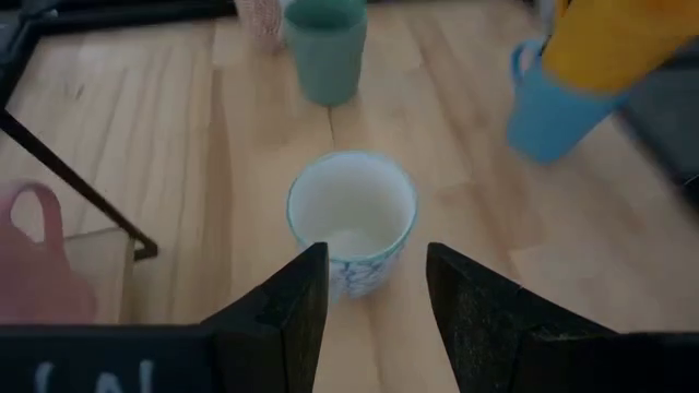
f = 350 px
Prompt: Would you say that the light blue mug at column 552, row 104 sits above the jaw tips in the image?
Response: Yes.

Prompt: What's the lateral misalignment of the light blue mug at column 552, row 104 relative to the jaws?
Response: Roughly 0.171 m right.

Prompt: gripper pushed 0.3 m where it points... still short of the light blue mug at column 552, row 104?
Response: no

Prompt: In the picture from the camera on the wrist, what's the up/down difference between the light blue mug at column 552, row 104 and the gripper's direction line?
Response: Move 0.029 m up.

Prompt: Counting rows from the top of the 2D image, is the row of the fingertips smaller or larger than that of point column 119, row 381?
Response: The row number is smaller for the fingertips.

